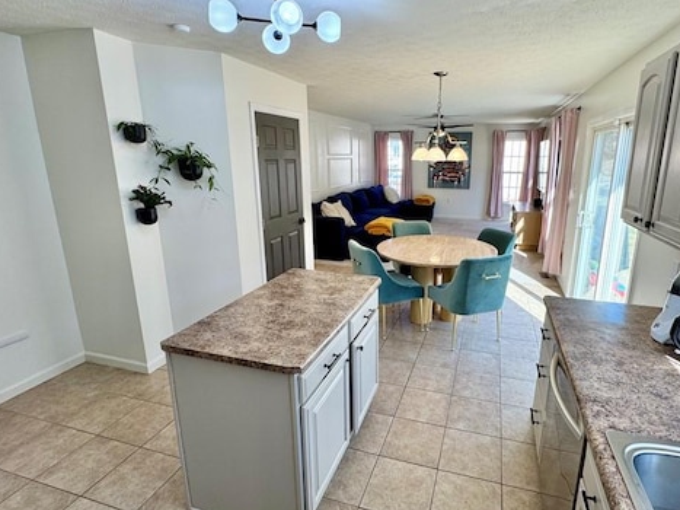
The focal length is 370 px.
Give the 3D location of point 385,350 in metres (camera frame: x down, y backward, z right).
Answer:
(0.80, -3.09, 0.41)

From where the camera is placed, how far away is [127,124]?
8.74 feet

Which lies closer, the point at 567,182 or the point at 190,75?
the point at 190,75

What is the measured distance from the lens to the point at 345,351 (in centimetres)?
177

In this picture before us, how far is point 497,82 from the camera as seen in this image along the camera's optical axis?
3470mm

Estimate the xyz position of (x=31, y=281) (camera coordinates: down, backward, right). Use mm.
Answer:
(178, -2864, -2090)

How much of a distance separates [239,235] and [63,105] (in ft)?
4.57

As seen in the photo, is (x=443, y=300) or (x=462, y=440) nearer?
(x=462, y=440)

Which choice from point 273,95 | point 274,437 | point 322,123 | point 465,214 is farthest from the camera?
point 465,214

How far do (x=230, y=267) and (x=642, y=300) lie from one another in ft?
9.90

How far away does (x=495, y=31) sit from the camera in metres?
2.09

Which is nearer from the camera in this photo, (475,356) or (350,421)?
(350,421)

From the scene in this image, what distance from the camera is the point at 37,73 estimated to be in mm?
2676

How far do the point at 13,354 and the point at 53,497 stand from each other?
1.26 metres

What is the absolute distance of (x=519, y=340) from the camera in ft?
10.2

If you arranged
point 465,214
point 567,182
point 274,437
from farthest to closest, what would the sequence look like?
point 465,214, point 567,182, point 274,437

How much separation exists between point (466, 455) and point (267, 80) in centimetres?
326

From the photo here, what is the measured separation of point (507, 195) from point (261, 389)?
26.9 feet

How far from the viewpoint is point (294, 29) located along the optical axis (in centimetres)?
146

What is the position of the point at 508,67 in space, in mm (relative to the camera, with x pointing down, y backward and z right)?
(-1585, -2901, 1442)

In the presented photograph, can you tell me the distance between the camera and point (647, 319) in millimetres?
1552

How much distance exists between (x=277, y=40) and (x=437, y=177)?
7635mm

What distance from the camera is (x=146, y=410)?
2574 millimetres
